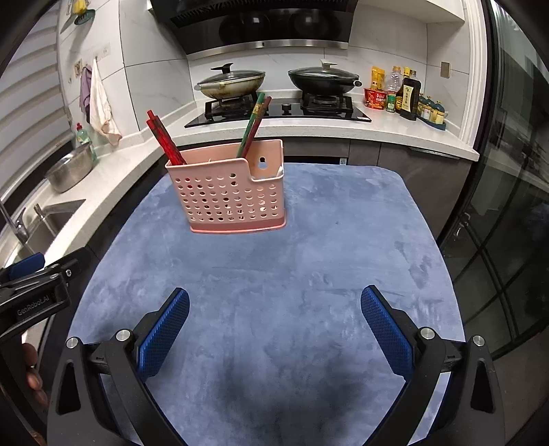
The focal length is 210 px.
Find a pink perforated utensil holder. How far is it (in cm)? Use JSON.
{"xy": [233, 197], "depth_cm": 33.1}
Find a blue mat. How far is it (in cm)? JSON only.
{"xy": [309, 257], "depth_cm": 33.6}
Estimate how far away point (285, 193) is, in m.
0.459
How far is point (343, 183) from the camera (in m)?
0.474
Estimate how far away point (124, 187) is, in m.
0.490
